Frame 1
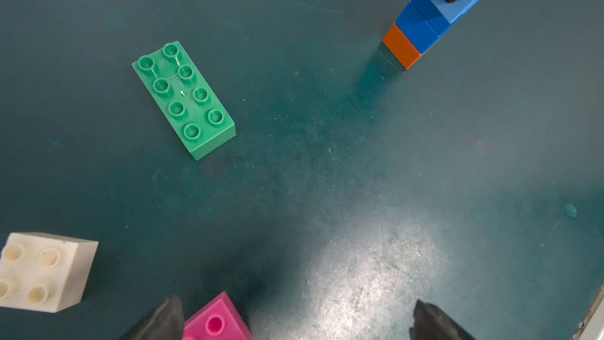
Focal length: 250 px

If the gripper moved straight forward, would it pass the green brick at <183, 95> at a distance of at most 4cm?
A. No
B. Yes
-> A. No
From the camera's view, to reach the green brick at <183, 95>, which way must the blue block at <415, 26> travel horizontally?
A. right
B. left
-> B. left
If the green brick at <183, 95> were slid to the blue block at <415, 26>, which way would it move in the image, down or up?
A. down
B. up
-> B. up
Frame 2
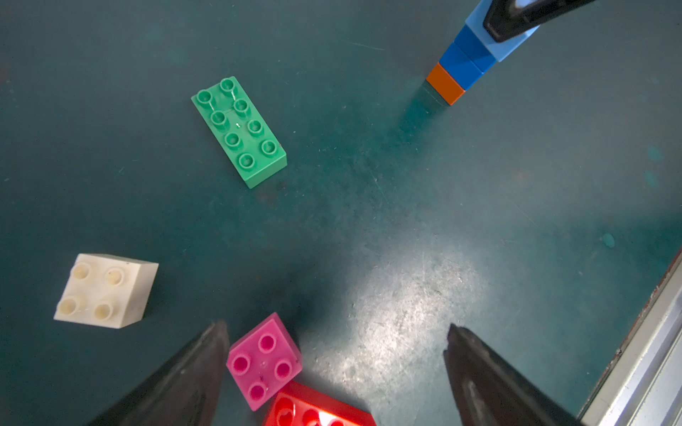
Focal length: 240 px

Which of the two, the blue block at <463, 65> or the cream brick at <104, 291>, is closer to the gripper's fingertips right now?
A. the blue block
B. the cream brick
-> B. the cream brick
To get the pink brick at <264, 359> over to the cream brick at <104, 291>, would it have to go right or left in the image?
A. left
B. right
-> A. left
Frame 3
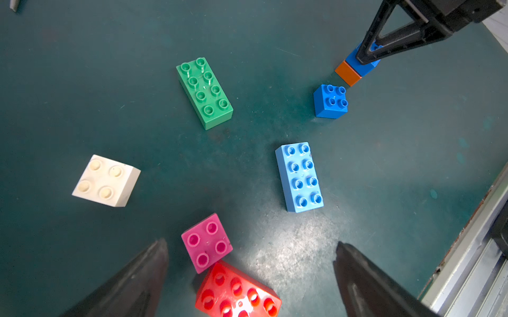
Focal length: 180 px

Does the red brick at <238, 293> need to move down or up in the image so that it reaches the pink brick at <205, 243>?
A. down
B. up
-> B. up
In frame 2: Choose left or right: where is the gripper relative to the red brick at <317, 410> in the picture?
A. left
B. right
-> B. right
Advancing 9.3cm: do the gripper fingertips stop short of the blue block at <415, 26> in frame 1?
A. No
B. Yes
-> B. Yes
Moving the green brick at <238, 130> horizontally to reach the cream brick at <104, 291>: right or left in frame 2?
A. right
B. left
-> B. left
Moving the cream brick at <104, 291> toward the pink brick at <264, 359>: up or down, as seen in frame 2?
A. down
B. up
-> A. down
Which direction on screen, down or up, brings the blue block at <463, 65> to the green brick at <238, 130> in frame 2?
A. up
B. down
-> B. down
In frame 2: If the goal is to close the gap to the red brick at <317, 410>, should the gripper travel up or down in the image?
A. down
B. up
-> A. down
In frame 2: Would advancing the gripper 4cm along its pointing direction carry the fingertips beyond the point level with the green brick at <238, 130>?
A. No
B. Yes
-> A. No
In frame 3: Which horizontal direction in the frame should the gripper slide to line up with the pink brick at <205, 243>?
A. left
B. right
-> A. left
